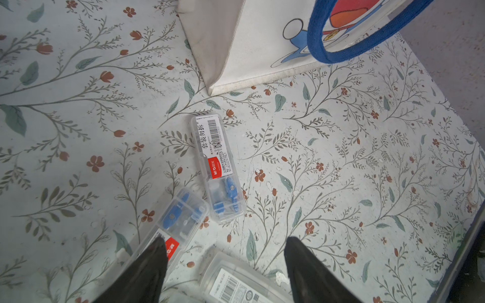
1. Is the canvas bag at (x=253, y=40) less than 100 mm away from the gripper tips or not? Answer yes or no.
No
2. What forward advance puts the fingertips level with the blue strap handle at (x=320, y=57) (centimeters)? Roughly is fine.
The fingertips would draw level with the blue strap handle at (x=320, y=57) after a forward move of 16 cm.
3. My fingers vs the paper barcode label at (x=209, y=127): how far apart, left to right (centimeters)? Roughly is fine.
The left/right displacement of the paper barcode label at (x=209, y=127) relative to the tool tip is 3 cm left.
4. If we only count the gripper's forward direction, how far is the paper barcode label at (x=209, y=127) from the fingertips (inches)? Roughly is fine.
The paper barcode label at (x=209, y=127) lies ahead of the gripper tips, along the gripper axis, by 6 in.
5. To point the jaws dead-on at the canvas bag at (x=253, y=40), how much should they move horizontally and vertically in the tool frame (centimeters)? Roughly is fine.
The sideways and vertical offset from the gripper's axis to the canvas bag at (x=253, y=40) is 2 cm right and 10 cm up.
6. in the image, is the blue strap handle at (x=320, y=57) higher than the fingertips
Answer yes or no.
Yes.
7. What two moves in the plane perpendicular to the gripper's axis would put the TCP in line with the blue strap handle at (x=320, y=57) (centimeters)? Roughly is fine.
In gripper coordinates, pointing the fingers straight at the blue strap handle at (x=320, y=57) calls for a shift of 10 cm right and 9 cm up.
